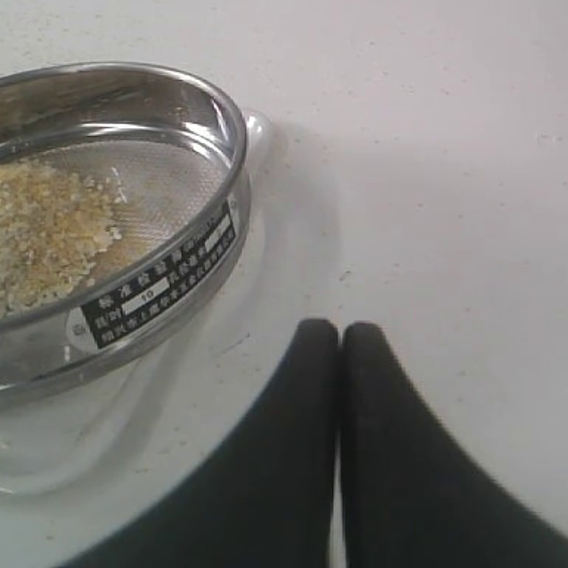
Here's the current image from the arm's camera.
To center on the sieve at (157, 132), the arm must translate left.
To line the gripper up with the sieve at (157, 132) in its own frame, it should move 104 millimeters to the left and 51 millimeters down.
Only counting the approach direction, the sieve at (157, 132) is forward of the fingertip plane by 314 millimeters.
